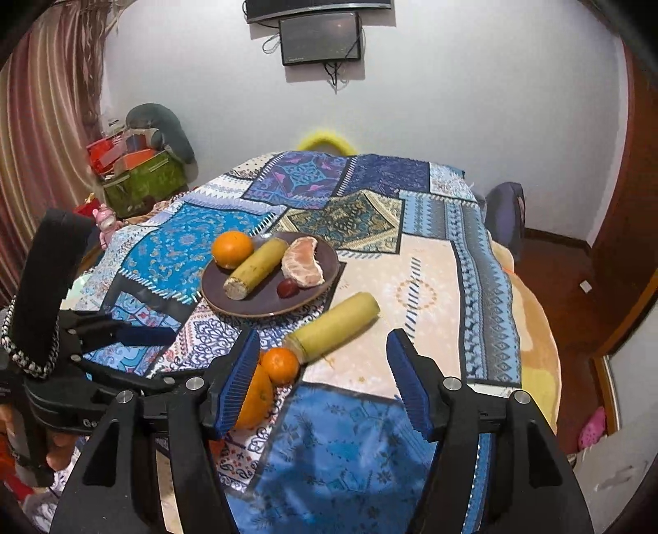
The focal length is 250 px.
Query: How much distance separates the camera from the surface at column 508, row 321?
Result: It's about 10.2 inches away.
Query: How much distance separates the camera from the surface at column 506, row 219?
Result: It's about 41.1 inches away.
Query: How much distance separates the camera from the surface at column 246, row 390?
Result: It's about 3.7 inches away.
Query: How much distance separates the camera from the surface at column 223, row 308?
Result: It's about 11.3 inches away.
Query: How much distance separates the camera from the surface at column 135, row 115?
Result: It's about 42.8 inches away.
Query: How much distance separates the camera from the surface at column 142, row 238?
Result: It's about 15.8 inches away.
